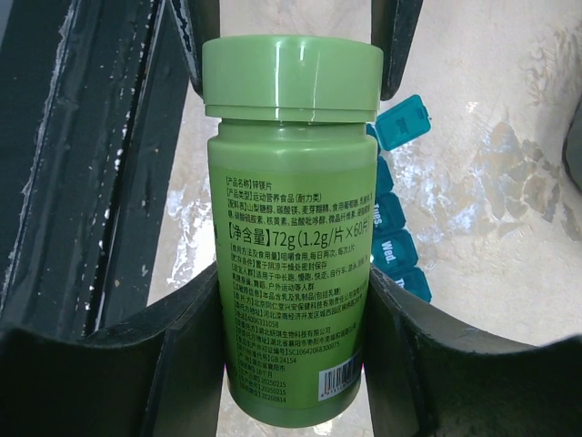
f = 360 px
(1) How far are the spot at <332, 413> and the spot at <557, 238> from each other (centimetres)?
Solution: It comes to 27.1 cm.
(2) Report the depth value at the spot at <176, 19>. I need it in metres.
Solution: It's 0.093 m away.
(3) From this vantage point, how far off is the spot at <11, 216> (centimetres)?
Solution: Looks like 27.0 cm.
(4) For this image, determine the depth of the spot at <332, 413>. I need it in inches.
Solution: It's roughly 4.5 in from the lens.
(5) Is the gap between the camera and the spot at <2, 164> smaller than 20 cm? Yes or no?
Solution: no
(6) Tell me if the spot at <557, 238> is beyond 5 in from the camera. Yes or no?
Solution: yes
